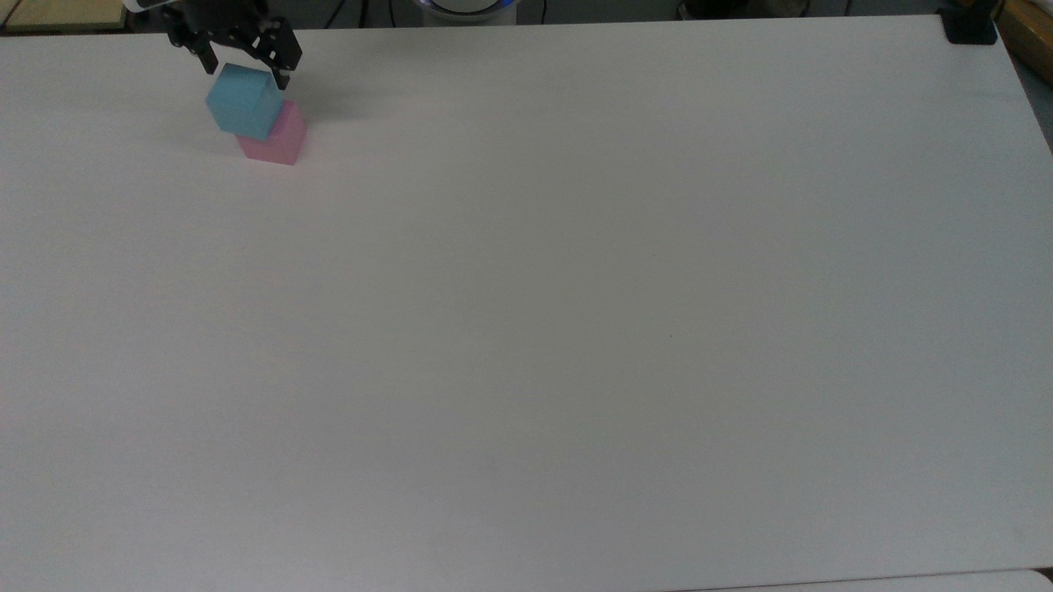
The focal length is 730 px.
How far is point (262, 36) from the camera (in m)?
0.85
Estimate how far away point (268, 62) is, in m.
0.85
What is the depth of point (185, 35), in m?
0.86
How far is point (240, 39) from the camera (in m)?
0.82
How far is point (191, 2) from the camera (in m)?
0.75
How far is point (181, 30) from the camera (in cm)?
86.1
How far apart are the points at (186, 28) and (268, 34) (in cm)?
12.0
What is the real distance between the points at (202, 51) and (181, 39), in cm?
2.7
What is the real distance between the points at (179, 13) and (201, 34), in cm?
3.4
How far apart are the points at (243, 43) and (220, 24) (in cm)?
4.7
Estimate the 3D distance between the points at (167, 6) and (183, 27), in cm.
4.9
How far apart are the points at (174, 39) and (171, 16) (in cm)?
3.9
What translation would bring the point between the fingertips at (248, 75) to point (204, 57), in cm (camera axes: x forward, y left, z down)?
-2.8, 4.3, -1.2
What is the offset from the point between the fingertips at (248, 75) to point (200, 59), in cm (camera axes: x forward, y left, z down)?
-2.7, 4.8, -1.1
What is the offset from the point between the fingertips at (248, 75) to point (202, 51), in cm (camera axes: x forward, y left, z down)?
-3.3, 4.3, -1.9
